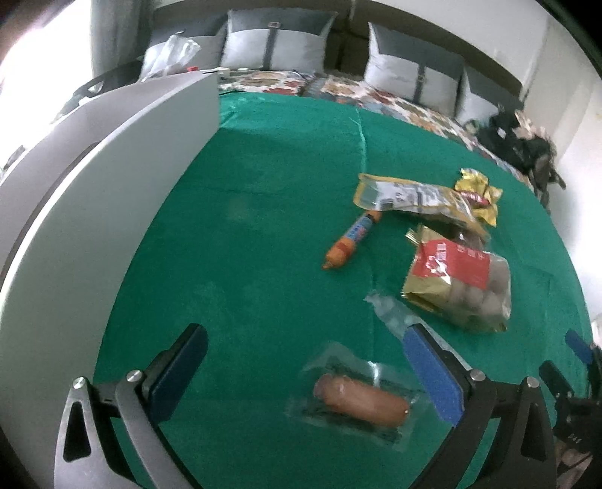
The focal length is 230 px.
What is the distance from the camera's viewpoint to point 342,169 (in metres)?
0.27

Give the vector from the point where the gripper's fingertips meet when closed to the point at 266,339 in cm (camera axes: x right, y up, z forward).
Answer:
(-2.5, -2.1, 2.0)

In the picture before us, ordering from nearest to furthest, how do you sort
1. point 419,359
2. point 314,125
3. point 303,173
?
point 419,359 → point 303,173 → point 314,125

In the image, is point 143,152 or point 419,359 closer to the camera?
point 419,359

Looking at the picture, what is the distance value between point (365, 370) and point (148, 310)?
0.548 ft

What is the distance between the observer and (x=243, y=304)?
16.1 centimetres

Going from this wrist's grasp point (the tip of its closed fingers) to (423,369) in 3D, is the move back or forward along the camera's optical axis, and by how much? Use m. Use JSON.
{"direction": "back", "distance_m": 0.047}

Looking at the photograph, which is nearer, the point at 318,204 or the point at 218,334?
the point at 218,334

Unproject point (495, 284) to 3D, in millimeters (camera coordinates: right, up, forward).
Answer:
(156, -22, 139)

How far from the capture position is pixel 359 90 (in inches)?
32.26

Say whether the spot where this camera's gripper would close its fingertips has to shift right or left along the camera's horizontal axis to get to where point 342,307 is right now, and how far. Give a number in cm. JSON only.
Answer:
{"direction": "right", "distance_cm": 2.9}

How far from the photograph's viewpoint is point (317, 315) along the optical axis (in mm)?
165

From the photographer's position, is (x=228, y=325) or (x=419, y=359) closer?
(x=419, y=359)

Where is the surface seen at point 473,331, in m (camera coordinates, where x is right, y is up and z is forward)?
(0.158, -0.070, 0.165)

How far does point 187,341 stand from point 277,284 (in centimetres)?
9.3

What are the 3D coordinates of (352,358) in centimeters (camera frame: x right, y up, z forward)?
(3.4, -7.1, 14.9)

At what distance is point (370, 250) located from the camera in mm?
206

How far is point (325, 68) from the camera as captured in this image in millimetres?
948

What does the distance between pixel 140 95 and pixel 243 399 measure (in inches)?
16.44

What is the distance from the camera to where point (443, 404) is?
61 mm

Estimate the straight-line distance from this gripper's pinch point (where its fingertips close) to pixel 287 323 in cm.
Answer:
3.2

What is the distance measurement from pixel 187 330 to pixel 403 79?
52.29 inches

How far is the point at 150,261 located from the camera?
167 millimetres

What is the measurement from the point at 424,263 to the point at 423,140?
388mm

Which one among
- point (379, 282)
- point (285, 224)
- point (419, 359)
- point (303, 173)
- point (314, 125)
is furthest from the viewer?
point (314, 125)

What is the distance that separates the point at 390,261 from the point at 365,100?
2.678 feet

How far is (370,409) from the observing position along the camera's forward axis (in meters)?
0.12
